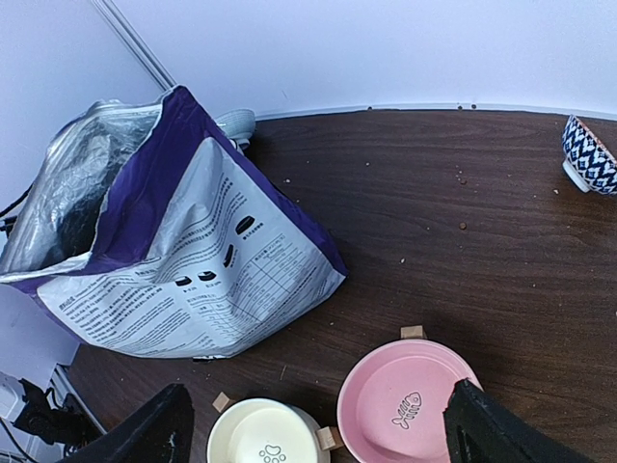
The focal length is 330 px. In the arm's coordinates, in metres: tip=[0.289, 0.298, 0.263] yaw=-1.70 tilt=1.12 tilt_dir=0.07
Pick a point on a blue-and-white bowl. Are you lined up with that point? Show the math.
Blue-and-white bowl: pixel (590, 164)
Spot straight below the gripper: (415, 426)
Error right in the picture ≈ 0.252 m
Error up in the picture ≈ 0.202 m
Picture right, in the arm's axes = (cos(yaw), sin(yaw)) = (cos(-1.70), sin(-1.70)) = (-0.129, -0.992)
Picture up, in the arm's axes = (-sin(yaw), cos(yaw)) = (0.992, -0.129)
Move = error right × picture right + error up × picture up = 0.252 × (-0.129, -0.992) + 0.202 × (0.992, -0.129) = (0.168, -0.276) m
Goal = tip + move = (0.289, 0.298) + (0.168, -0.276) = (0.457, 0.022) m
Length of the move = √(0.168² + (-0.276)²) = 0.323 m
Lined up (within 0.02 m)? 0.323 ≥ 0.02, so no
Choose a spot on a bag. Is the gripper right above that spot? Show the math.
Bag: pixel (152, 240)
Spot straight below the gripper: (415, 426)
Error right in the picture ≈ -0.110 m
Error up in the picture ≈ 0.097 m
Picture right, in the arm's axes = (cos(yaw), sin(yaw)) = (cos(-1.70), sin(-1.70)) = (-0.129, -0.992)
Picture up, in the arm's axes = (-sin(yaw), cos(yaw)) = (0.992, -0.129)
Move = error right × picture right + error up × picture up = -0.110 × (-0.129, -0.992) + 0.097 × (0.992, -0.129) = (0.110, 0.097) m
Goal = tip + move = (0.289, 0.298) + (0.110, 0.097) = (0.399, 0.395) m
Length of the move = √(0.110² + 0.097²) = 0.147 m
Lined up (within 0.02 m)? 0.147 ≥ 0.02, so no
